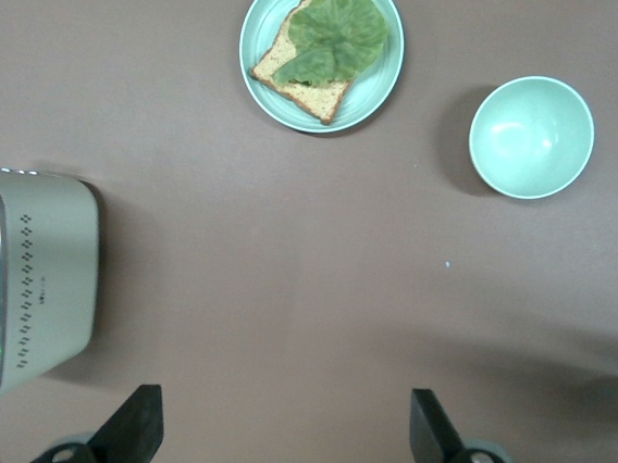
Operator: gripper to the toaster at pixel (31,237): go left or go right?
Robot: Left
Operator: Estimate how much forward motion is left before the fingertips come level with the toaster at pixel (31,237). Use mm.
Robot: 280 mm
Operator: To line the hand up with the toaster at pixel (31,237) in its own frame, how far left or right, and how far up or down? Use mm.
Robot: 287 mm to the left, then 54 mm up
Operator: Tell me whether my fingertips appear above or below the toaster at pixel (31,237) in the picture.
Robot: Below
